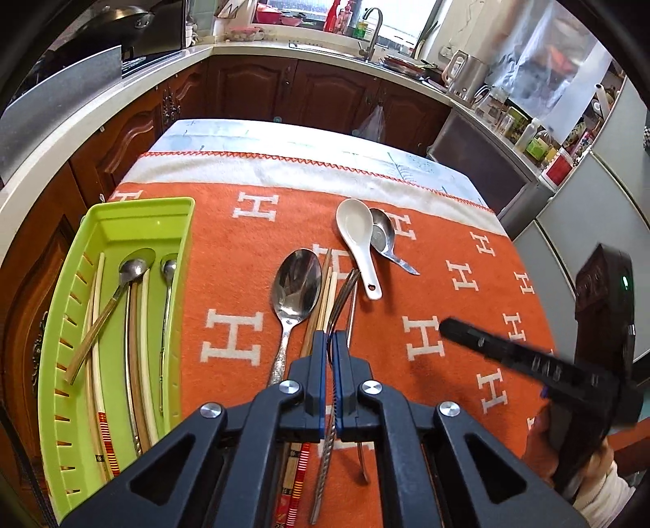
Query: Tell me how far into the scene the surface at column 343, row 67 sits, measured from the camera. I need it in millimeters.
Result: 737 mm or so.
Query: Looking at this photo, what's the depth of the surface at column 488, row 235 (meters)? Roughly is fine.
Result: Somewhere near 0.37 m.
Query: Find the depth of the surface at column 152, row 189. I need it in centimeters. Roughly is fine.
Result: Close to 24 cm.
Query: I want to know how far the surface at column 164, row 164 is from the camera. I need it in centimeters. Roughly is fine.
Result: It's about 27 cm away.
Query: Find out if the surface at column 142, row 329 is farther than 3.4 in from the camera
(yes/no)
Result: Yes
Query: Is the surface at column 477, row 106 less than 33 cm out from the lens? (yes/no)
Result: No
